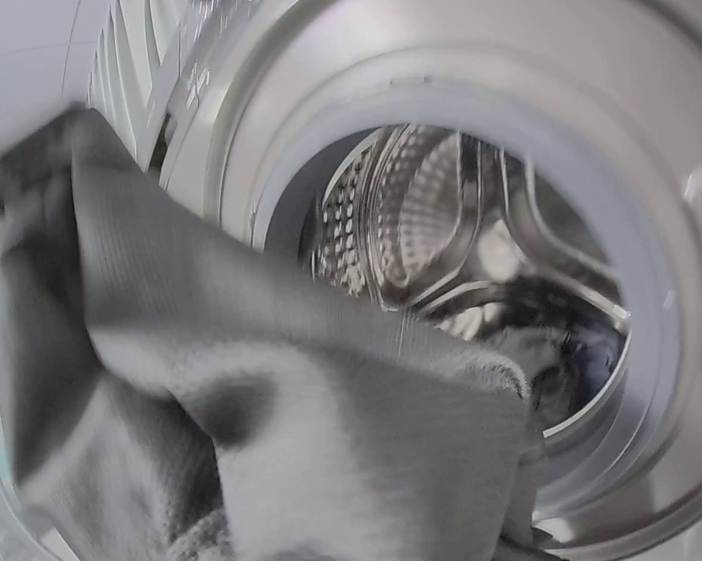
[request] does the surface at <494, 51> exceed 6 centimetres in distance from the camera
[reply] Yes
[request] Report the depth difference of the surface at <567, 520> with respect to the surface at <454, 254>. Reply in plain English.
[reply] Estimated -30.9 centimetres.
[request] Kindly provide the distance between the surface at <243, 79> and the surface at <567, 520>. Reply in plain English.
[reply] Roughly 40.1 centimetres.
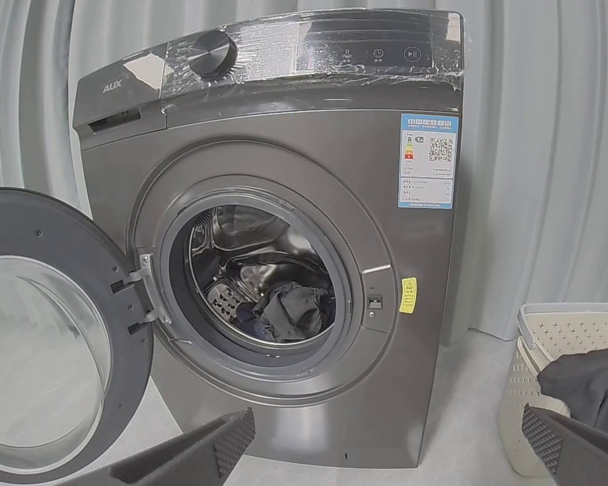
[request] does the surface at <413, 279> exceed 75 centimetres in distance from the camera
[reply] No
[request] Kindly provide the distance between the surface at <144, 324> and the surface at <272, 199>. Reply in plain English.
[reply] Roughly 32.2 centimetres.
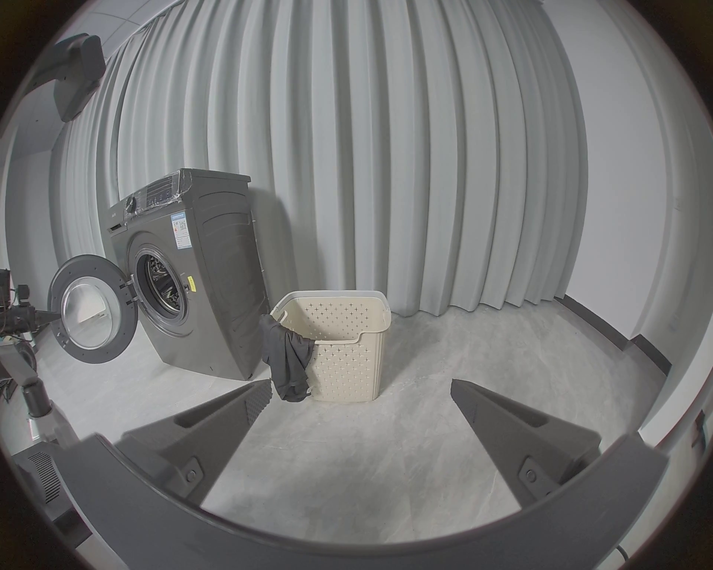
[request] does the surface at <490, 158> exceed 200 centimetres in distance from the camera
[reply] No
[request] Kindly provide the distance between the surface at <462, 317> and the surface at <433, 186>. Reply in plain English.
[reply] Roughly 81.0 centimetres.
